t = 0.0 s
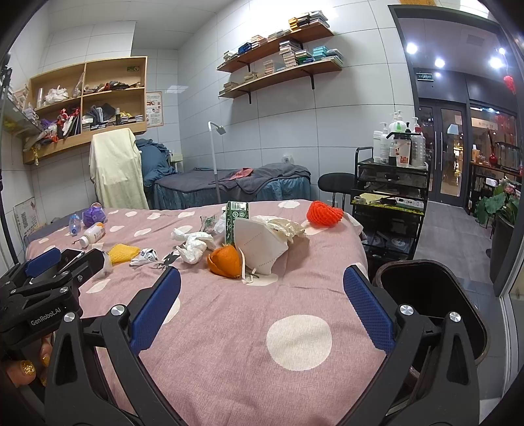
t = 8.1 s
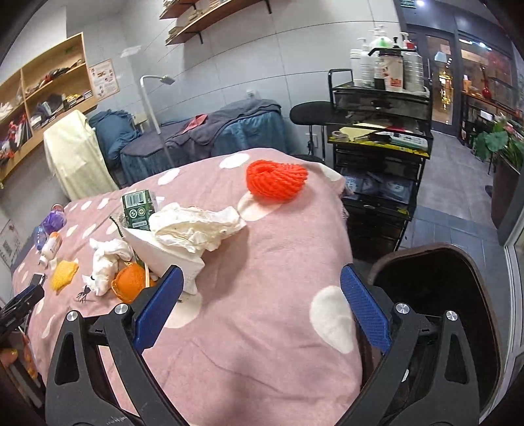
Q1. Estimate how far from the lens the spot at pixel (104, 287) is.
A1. 20.6 centimeters

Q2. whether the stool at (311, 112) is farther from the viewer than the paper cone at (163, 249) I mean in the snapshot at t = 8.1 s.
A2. yes

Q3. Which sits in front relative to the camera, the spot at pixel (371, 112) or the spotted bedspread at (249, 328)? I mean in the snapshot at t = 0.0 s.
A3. the spotted bedspread at (249, 328)

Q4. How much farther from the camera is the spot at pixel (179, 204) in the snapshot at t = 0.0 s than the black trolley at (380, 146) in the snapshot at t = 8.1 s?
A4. 114.7 centimeters

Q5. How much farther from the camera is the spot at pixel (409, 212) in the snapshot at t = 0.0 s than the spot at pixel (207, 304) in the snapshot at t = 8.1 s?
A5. 39.9 centimeters

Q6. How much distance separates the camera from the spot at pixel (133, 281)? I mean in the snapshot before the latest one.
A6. 31.6 centimeters

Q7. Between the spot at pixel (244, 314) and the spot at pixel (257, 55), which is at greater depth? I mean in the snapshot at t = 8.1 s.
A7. the spot at pixel (257, 55)

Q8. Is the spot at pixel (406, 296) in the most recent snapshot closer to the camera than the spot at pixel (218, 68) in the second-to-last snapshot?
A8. yes

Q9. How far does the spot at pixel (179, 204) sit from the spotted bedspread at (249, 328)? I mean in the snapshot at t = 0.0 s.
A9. 160.0 centimeters

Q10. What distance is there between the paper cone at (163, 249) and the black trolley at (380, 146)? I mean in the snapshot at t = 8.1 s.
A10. 56.7 centimeters

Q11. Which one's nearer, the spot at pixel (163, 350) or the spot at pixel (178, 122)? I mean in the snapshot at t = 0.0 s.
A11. the spot at pixel (163, 350)

